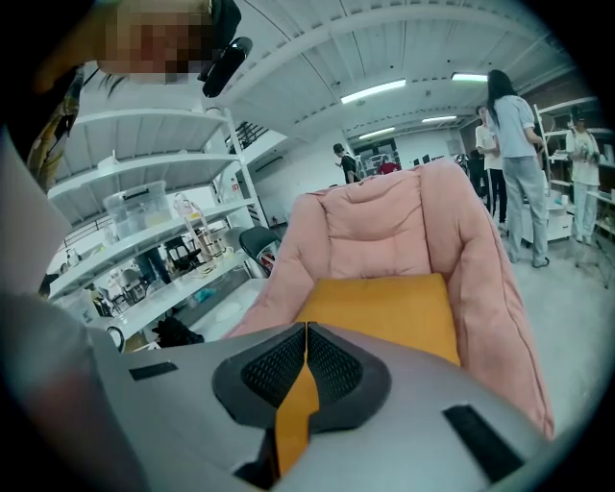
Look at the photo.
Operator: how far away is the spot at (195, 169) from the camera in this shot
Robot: ~92.9 centimetres
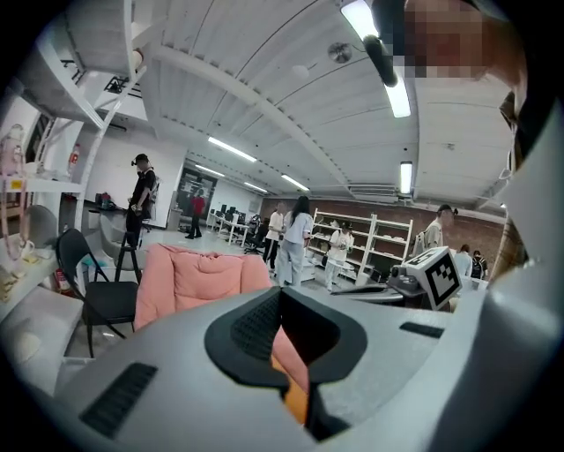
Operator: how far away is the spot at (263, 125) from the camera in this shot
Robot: ~227.9 centimetres
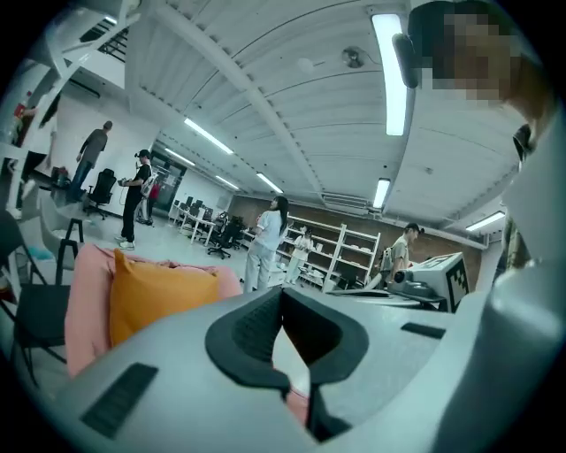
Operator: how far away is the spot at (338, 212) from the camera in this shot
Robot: ~439.8 centimetres
